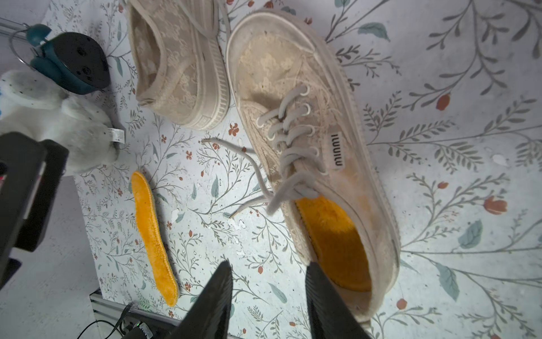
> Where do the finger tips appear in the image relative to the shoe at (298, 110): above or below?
The finger tips appear below the shoe at (298, 110) in the image.
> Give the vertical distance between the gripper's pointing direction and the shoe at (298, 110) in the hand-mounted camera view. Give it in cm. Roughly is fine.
The shoe at (298, 110) is 6 cm up.
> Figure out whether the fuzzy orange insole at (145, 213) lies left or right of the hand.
Left!
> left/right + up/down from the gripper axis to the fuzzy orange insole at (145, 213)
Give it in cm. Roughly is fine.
The gripper should go 22 cm left and 13 cm down.
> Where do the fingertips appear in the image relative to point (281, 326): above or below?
The fingertips appear above point (281, 326) in the image.
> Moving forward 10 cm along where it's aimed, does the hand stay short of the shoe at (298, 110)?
no
